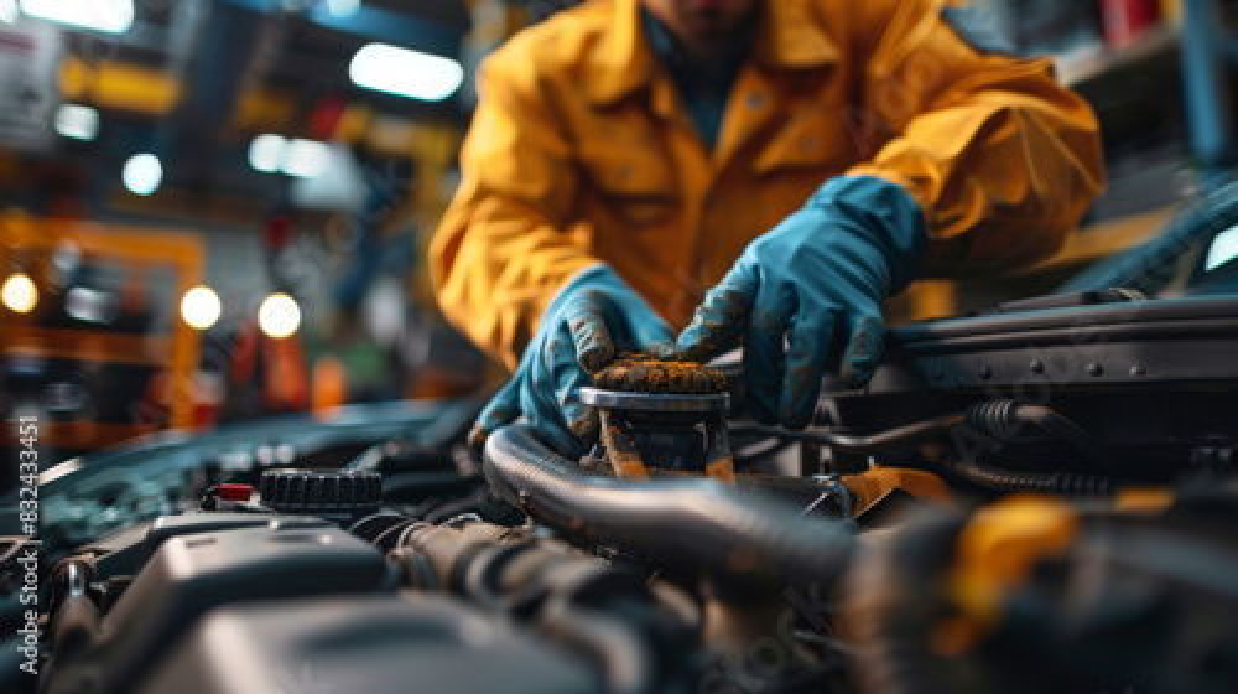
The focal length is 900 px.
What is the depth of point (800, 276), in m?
0.720
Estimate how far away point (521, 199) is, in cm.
113.1
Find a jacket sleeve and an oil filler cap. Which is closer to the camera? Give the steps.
Jacket sleeve: at (508, 214), depth ≈ 112.5 cm
Oil filler cap: at (320, 491), depth ≈ 64.4 cm
Depths: 64.4 < 112.5
Closer: oil filler cap
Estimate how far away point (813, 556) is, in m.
0.368
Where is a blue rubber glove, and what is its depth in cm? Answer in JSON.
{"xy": [813, 296], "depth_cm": 70.7}
